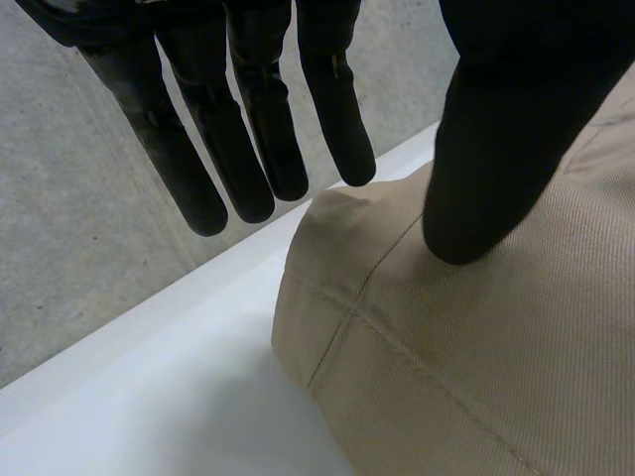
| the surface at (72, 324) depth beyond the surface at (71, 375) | 8 centimeters. |
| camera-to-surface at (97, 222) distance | 43 centimeters. |
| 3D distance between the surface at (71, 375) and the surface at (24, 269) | 13 centimeters. |
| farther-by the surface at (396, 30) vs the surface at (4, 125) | 40 centimeters. |
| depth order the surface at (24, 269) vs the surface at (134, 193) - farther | The surface at (134, 193). |
